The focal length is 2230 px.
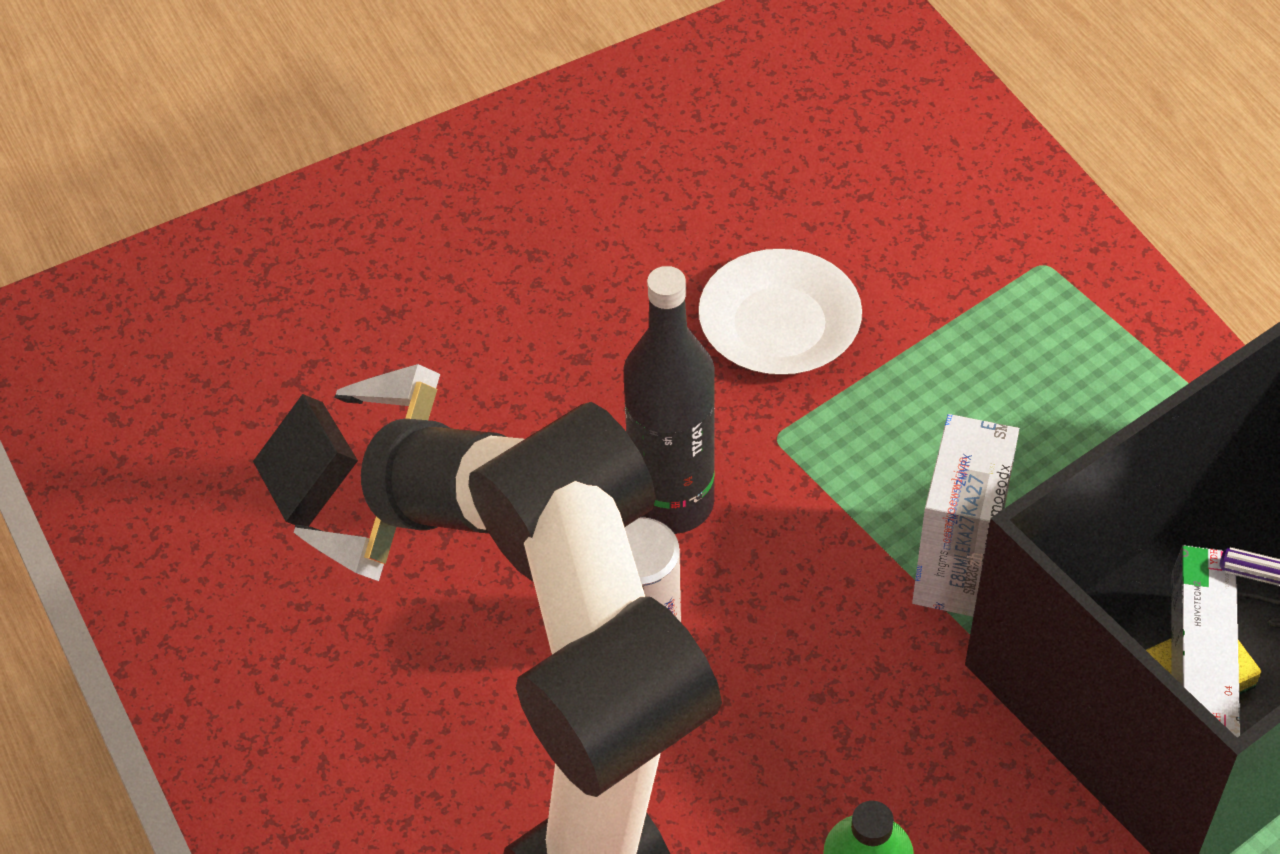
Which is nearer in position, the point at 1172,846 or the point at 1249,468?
the point at 1172,846

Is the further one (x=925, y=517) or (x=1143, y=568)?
(x=1143, y=568)

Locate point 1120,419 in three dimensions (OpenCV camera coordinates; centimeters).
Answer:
(44.0, -0.7, 204.3)

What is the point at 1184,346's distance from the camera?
2.093 metres

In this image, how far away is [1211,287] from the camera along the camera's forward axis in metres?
2.996

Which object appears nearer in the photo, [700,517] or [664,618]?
[664,618]

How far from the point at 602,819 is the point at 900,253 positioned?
0.903 metres

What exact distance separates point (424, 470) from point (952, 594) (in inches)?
23.04

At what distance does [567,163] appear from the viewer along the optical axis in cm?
225.5

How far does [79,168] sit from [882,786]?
181.3 centimetres

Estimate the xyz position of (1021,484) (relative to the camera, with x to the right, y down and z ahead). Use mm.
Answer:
(343, 52, 2003)

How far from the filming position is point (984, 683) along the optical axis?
1879mm

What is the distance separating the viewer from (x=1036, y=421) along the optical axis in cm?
204.4

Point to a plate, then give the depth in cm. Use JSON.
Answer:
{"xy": [780, 311], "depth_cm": 212.6}

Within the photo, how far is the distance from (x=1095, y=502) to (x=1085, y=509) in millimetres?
11

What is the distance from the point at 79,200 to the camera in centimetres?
314.7

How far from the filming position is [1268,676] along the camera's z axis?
187.4cm

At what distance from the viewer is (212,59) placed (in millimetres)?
3312
